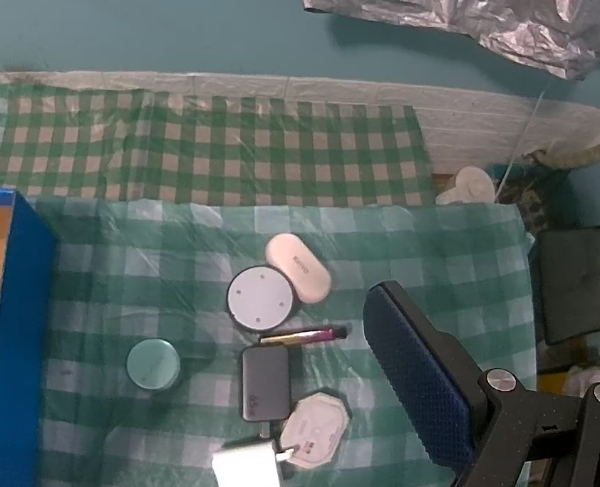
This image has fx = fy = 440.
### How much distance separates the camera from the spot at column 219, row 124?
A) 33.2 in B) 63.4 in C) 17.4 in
A)

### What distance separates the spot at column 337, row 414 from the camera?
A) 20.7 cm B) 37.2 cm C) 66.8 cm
B)

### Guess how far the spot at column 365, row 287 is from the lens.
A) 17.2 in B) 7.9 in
A)

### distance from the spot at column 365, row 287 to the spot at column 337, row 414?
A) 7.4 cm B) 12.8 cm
B)

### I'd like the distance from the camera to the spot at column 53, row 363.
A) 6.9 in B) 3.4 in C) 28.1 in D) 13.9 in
D)

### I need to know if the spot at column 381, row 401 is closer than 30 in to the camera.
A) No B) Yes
B)

